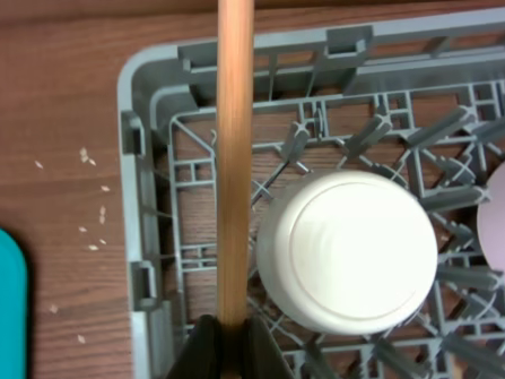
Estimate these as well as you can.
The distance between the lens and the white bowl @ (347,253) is twenty-two centimetres.
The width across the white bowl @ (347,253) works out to eleven centimetres.
